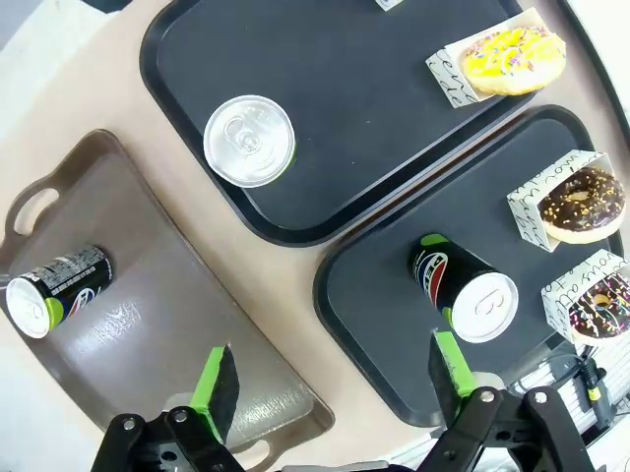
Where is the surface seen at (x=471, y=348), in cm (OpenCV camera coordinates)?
(17.3, 11.9, 35.8)

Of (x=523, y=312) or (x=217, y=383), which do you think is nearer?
(x=217, y=383)

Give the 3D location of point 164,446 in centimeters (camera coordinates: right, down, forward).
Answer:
(-4.4, 6.1, 8.7)

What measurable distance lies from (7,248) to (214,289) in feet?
0.87

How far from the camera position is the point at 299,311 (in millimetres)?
342

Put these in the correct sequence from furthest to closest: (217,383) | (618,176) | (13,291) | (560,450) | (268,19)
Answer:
(618,176), (268,19), (13,291), (217,383), (560,450)

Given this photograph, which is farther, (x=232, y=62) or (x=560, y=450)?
(x=232, y=62)

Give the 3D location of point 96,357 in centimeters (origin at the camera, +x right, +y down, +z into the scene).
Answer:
(-26.0, 13.9, 35.5)

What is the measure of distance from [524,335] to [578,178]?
19.3 cm

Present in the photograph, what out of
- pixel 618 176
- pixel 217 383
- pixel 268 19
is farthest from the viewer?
pixel 618 176

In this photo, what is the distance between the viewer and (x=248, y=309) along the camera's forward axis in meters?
0.34

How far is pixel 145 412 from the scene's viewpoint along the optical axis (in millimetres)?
377

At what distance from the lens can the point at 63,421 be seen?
0.39 meters

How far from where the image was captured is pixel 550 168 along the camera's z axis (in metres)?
0.30

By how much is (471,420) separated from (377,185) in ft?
0.81

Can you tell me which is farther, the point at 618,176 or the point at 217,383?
the point at 618,176

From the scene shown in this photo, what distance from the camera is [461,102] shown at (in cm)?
27.2

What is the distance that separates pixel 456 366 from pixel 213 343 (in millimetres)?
293

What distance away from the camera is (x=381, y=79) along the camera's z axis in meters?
0.29

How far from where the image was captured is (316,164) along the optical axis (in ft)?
1.00

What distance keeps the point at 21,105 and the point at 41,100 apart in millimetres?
37

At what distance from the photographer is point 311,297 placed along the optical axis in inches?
13.33

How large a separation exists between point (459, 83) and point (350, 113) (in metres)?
0.10
